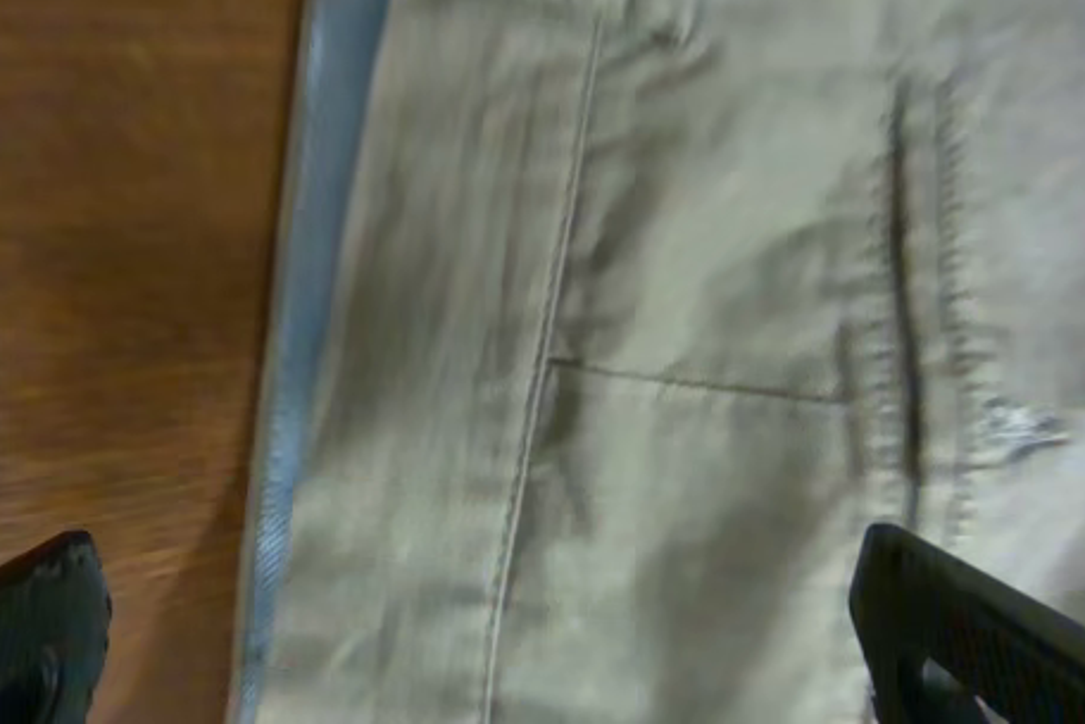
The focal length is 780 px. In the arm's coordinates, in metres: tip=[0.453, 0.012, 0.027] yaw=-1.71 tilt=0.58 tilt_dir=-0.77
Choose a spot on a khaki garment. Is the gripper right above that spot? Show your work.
Khaki garment: pixel (793, 263)
Going straight down, the gripper lands at: (390, 487)
Error right in the image ≈ 0.090 m
Error up in the image ≈ 0.042 m
Image right, in the arm's axes = (cos(yaw), sin(yaw)) = (cos(-1.71), sin(-1.71)) = (-0.139, -0.990)
Image up, in the arm's axes = (-sin(yaw), cos(yaw)) = (0.990, -0.139)
Move = error right × image right + error up × image up = 0.090 × (-0.139, -0.990) + 0.042 × (0.990, -0.139) = (0.029, -0.095) m
Goal = tip + move = (0.453, 0.012) + (0.029, -0.095) = (0.482, -0.083) m
Length of the move = √(0.029² + (-0.095)²) = 0.099 m
Lined up (within 0.02 m)? 0.099 ≥ 0.02, so no
